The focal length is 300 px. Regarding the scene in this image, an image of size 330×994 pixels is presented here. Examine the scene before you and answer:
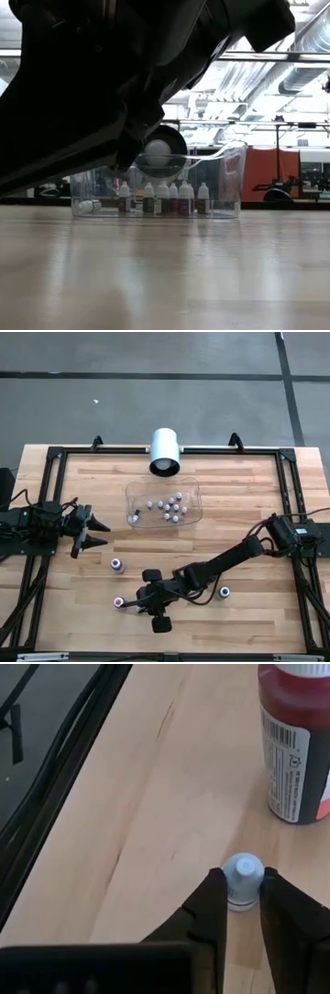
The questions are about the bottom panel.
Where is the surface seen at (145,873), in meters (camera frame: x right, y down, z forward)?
(-0.009, 0.023, 0.158)

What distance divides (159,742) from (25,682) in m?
1.960

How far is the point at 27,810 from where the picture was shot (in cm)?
20.0

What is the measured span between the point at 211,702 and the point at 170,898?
0.135 m

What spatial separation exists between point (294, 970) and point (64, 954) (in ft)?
0.172

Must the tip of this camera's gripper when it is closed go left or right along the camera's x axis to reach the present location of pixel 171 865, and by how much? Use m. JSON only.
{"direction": "left", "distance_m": 0.026}

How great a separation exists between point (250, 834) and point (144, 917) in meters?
0.067

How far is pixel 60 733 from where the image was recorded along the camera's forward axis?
22.7 centimetres

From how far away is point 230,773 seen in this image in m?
0.169

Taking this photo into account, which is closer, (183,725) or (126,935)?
(126,935)

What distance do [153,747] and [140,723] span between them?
0.087 ft

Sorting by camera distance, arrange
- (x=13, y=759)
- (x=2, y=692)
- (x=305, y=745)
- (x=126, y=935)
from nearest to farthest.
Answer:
(x=305, y=745) → (x=126, y=935) → (x=13, y=759) → (x=2, y=692)

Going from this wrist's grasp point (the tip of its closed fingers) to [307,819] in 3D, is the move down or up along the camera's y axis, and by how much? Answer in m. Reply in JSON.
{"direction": "up", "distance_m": 0.023}

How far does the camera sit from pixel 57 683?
1739 mm

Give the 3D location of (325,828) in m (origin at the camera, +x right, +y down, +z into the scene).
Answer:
(0.079, 0.000, 0.135)

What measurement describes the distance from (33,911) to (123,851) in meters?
0.056

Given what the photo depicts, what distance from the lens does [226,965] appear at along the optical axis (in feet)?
0.408

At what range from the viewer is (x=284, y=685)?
3.15 inches

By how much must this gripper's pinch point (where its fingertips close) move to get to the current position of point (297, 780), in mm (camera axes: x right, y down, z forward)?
(21, -38, 2)

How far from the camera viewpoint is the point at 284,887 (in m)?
0.082

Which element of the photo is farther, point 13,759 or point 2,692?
point 2,692

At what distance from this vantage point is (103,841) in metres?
0.176

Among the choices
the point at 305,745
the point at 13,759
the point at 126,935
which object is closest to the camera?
the point at 305,745

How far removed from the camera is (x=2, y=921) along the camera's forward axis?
6.77 inches

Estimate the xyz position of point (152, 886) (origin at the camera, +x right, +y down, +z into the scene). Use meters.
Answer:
(-0.006, 0.029, 0.153)

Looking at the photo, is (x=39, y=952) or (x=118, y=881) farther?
(x=118, y=881)

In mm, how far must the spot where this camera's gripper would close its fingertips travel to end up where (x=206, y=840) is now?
51
